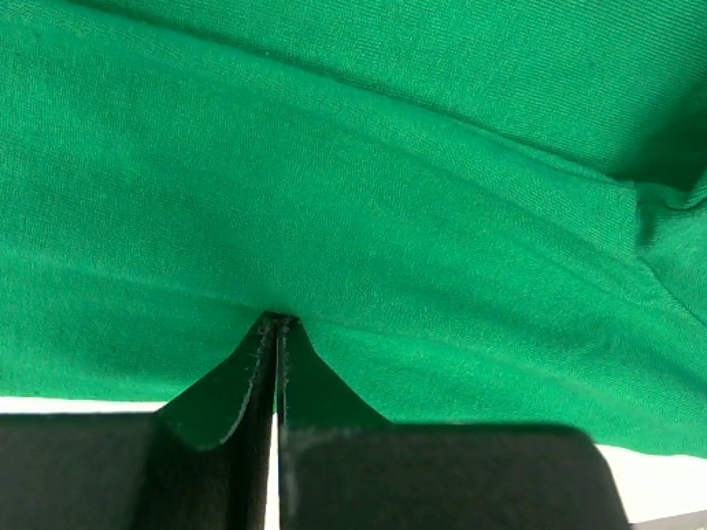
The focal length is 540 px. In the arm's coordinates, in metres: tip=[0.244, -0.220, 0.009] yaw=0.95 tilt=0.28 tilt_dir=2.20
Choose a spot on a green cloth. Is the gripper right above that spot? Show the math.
Green cloth: pixel (439, 144)
Spot straight below the gripper: (274, 347)
Offset right in the image ≈ 0.036 m
Offset up in the image ≈ 0.059 m
Image right, in the arm's axes = (cos(yaw), sin(yaw)) = (cos(0.95), sin(0.95)) = (0.582, 0.813)
Image up, in the arm's axes = (-sin(yaw), cos(yaw)) = (-0.813, 0.582)
Move = offset right * image right + offset up * image up = 0.036 * (0.582, 0.813) + 0.059 * (-0.813, 0.582) = (-0.027, 0.064) m
Goal = tip + move = (0.244, -0.220) + (-0.027, 0.064) = (0.217, -0.156) m
Distance to move = sqrt((-0.027)^2 + 0.064^2) = 0.069 m
Lined up (within 0.02 m)? 0.069 >= 0.02, so no
